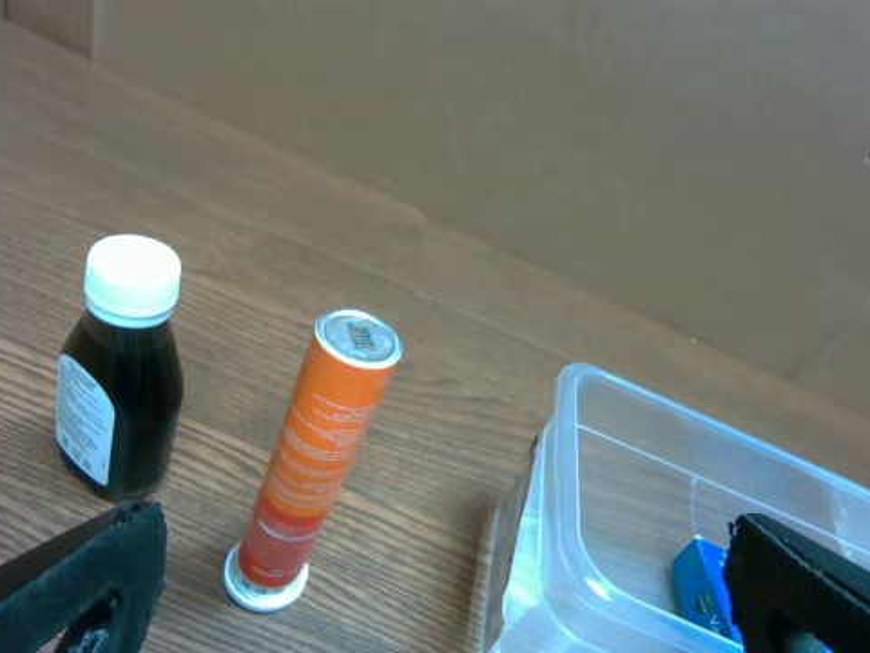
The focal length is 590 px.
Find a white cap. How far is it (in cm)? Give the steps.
Position in the image: (135, 263)
Endpoints: (128, 327), (135, 235)
Span in the image = sqrt((135 - 128)**2 + (327 - 235)**2) = 92 px
Actual span ~ 3.4 cm
Depth = focal length * actual span / span in the image = 590 * 3.4 / 92 = 21.8 cm
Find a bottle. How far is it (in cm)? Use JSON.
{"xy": [122, 383], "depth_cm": 21.5}
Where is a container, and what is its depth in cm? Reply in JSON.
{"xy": [642, 477], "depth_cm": 29.9}
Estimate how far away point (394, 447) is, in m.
0.341
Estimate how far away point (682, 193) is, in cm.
55.8
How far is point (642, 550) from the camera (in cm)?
35.2
